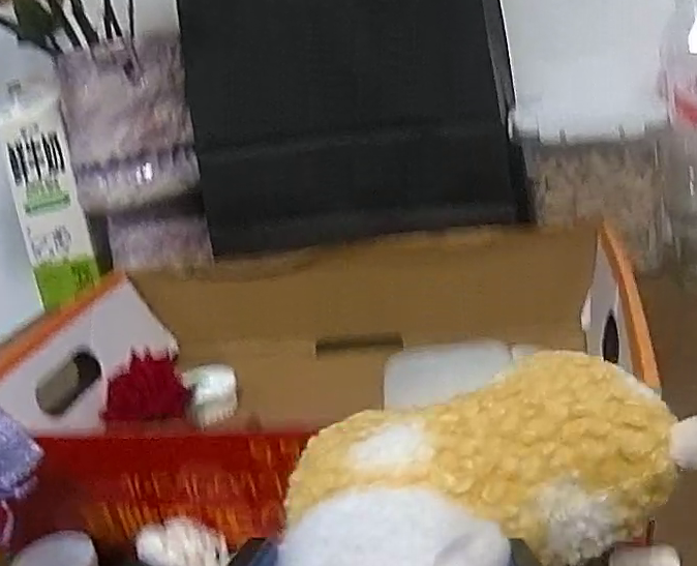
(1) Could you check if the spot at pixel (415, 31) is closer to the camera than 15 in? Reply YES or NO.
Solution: NO
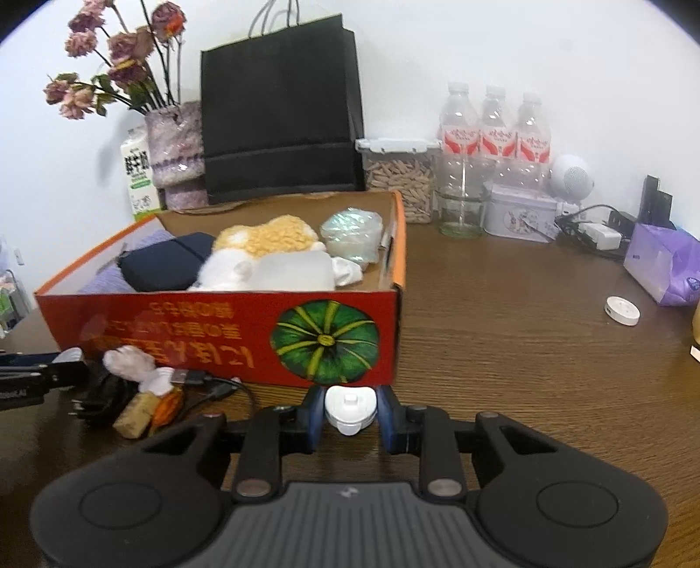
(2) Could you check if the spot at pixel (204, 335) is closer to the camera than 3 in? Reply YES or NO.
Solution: NO
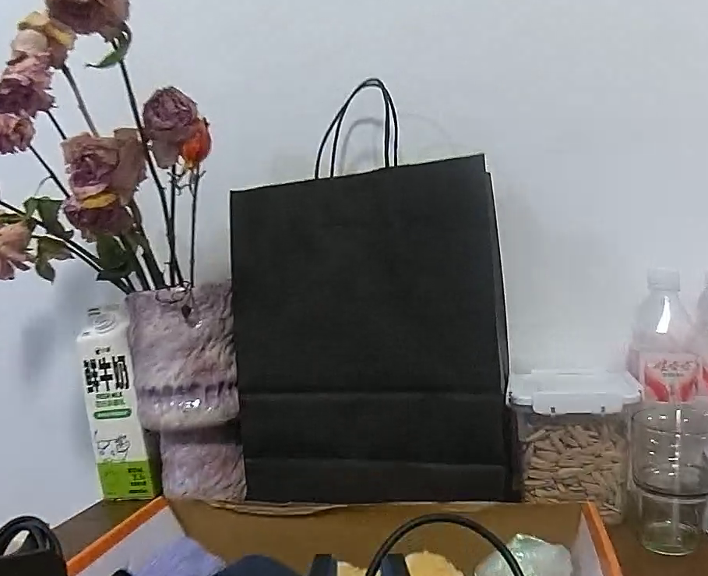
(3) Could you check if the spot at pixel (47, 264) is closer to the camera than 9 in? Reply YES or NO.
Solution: NO
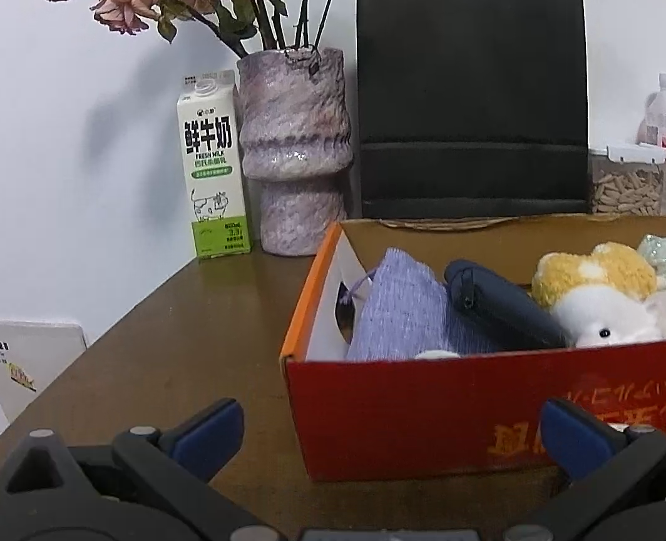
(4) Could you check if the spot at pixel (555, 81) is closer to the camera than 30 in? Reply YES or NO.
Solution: YES
